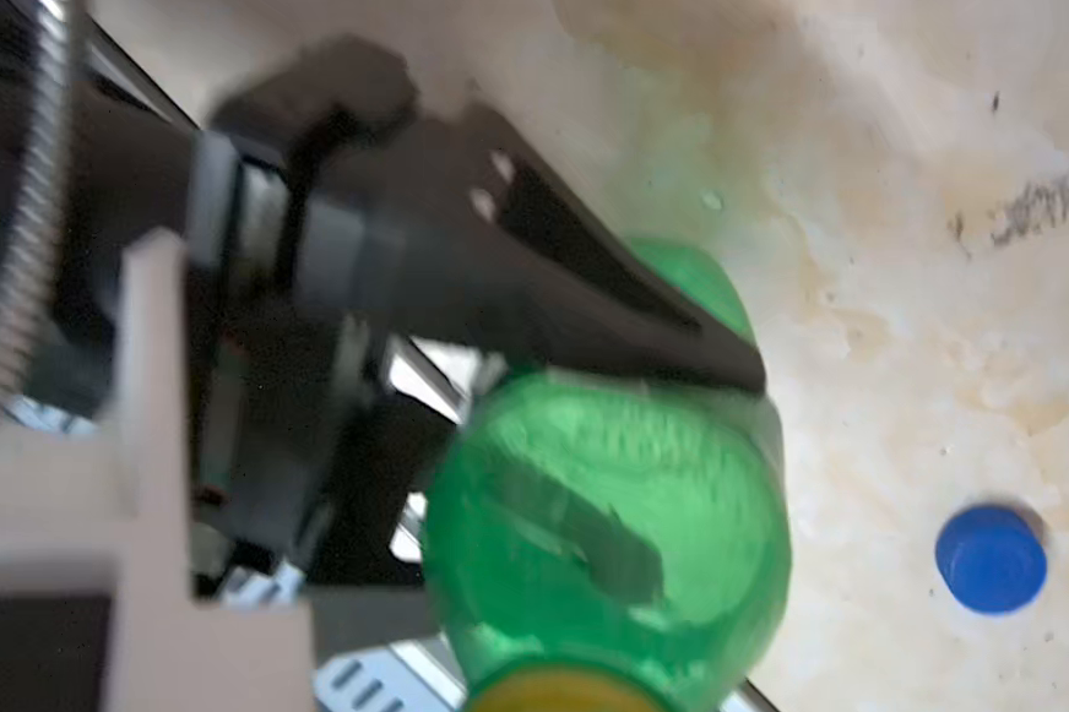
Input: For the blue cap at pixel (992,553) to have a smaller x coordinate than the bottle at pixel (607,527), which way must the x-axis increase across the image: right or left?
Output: Left
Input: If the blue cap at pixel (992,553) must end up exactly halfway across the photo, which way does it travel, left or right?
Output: Left
